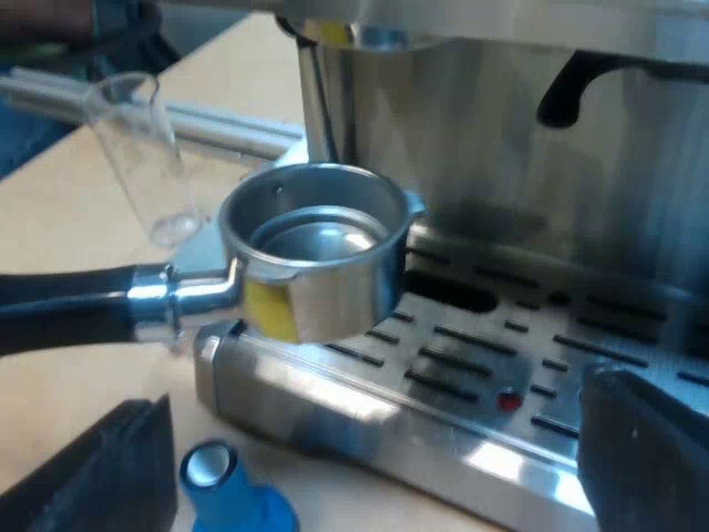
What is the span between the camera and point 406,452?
0.312m

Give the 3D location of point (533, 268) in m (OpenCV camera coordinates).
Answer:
(0.088, -0.005, 0.354)

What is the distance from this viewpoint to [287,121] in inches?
23.60

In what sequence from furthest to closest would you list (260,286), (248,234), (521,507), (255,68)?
(255,68), (521,507), (248,234), (260,286)

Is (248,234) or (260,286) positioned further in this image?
(248,234)

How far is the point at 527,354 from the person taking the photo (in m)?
0.313

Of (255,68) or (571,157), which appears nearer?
(571,157)

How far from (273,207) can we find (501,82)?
0.142m

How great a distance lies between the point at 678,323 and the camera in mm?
317

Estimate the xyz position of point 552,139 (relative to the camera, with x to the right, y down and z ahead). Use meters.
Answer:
(0.089, -0.066, 0.324)

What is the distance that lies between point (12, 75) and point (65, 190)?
0.234m

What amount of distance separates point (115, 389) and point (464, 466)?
0.221m

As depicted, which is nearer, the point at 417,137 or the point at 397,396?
the point at 397,396

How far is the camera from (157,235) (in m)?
0.506

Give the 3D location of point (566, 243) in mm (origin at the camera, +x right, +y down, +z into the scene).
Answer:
(105, -18, 354)

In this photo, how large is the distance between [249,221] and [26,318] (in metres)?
0.078

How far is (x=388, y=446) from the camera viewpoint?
0.316m

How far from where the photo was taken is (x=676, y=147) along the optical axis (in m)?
0.297

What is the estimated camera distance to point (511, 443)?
0.282m

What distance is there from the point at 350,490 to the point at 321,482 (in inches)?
0.62

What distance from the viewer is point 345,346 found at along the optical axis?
1.084 ft

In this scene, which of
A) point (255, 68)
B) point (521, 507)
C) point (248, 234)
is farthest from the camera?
point (255, 68)

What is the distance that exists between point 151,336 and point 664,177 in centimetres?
23.1
